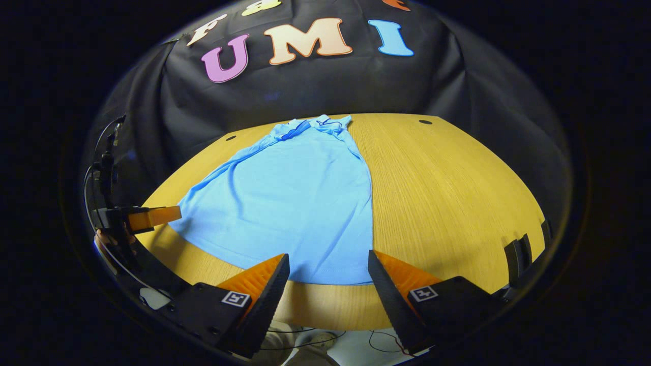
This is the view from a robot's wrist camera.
### depth check: the black cloth wall near (305, 91) beyond the spot at (430, 169)?
yes

### From where the camera stands, is the spot at (223, 174) or the spot at (446, 171) closer? Use a full sentence.
In this photo, of the spot at (223, 174) and the spot at (446, 171), the one closer to the camera is the spot at (446, 171).

### How far back from the lens is the spot at (381, 145)? Use a full sentence.
The spot at (381, 145) appears at a camera distance of 36.4 centimeters.

